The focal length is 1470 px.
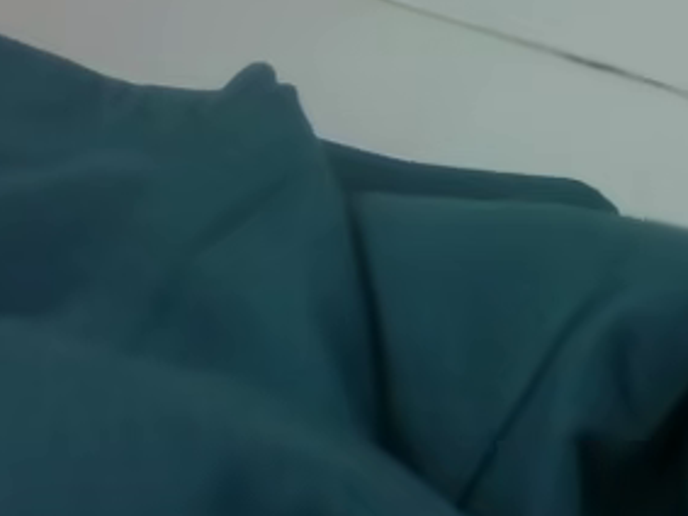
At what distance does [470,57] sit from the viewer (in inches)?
15.93

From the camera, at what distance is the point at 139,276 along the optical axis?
1.068 ft

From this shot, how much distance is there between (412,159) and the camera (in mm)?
373

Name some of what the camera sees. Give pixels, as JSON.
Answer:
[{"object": "shirt", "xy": [147, 470]}]

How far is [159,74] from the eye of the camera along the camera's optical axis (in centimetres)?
40.5

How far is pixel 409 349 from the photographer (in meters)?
0.302

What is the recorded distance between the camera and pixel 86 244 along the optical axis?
33.2cm

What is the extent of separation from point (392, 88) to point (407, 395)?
122 mm

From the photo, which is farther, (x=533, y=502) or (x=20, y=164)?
(x=20, y=164)

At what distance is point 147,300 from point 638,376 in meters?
0.108

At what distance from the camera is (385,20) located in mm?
420

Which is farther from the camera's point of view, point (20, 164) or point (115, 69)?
point (115, 69)

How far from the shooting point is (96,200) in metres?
0.337

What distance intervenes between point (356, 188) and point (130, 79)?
0.266 ft

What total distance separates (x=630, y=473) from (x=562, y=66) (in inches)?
5.83

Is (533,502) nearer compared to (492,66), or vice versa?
(533,502)

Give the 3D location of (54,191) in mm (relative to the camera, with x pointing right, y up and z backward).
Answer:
(-64, 15, -338)

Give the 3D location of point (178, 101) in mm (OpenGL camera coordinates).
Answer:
(-40, 39, -369)
